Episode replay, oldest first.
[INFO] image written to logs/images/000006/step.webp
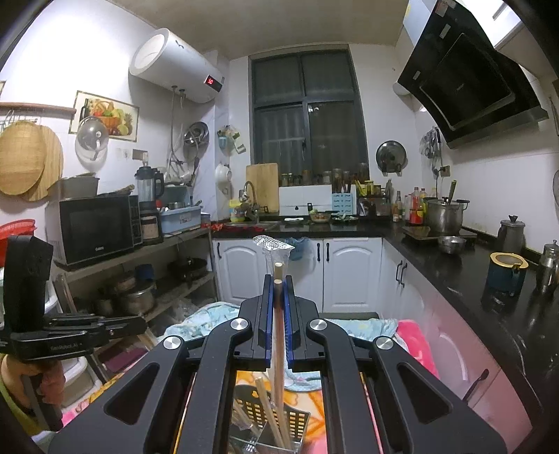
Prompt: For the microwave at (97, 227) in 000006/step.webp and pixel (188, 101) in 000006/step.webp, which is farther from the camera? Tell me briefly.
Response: Pixel (188, 101) in 000006/step.webp is further.

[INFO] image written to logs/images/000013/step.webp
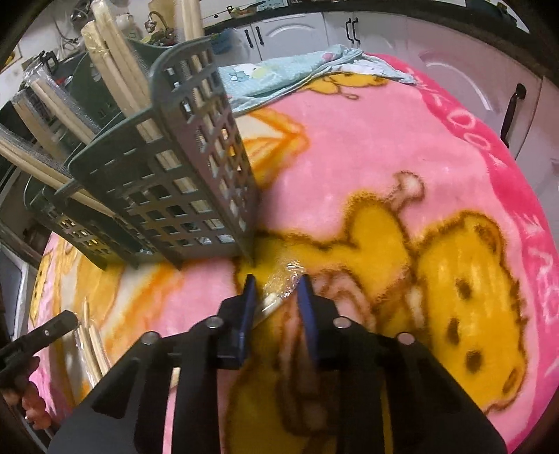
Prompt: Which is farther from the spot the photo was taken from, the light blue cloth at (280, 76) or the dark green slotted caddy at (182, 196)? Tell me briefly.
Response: the light blue cloth

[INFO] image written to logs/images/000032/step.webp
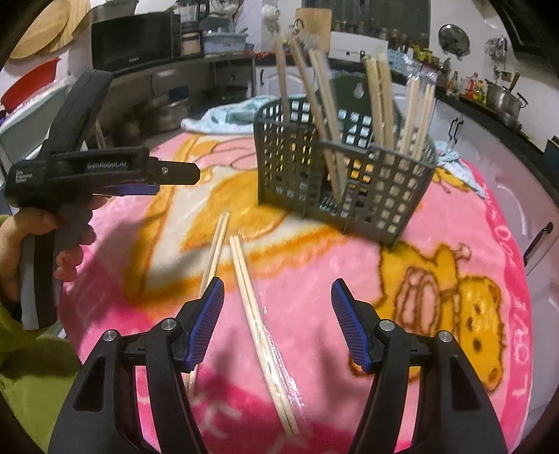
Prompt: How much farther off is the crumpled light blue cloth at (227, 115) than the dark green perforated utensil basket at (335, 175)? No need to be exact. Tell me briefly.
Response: About 0.3m further away.

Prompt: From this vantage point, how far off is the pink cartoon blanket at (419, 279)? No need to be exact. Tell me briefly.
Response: Somewhere near 0.2m.

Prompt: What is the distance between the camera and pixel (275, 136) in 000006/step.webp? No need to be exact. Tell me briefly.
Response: Depth: 2.1m.

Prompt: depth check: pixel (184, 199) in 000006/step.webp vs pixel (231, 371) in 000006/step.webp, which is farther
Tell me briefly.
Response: Pixel (184, 199) in 000006/step.webp is the farther one.

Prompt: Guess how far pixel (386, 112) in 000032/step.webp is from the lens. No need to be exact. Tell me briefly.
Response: Close to 0.2m.

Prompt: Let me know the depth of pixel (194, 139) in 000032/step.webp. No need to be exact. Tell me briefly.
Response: Maybe 0.4m.

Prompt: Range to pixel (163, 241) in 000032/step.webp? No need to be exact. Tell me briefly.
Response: Maybe 0.2m.

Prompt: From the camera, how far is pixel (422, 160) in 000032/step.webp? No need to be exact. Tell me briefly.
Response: It's about 0.2m away.

